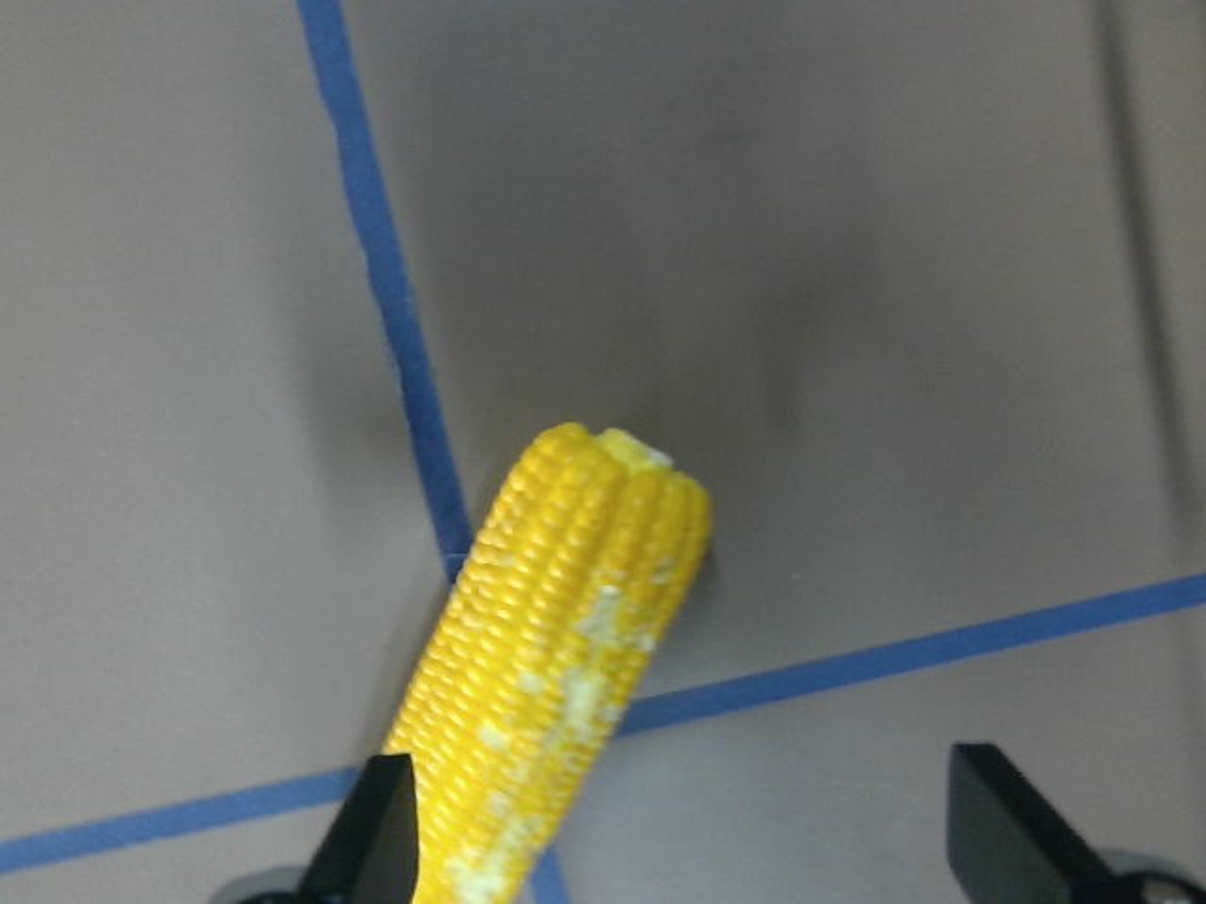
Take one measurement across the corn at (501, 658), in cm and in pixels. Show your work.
True span: about 5.2 cm
Edge pixels: (437, 626), (619, 717)
Span in pixels = sqrt((619 - 437)^2 + (717 - 626)^2) = 203 px
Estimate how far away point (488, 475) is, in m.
0.238
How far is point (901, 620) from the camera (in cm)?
25.4
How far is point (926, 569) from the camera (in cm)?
25.1
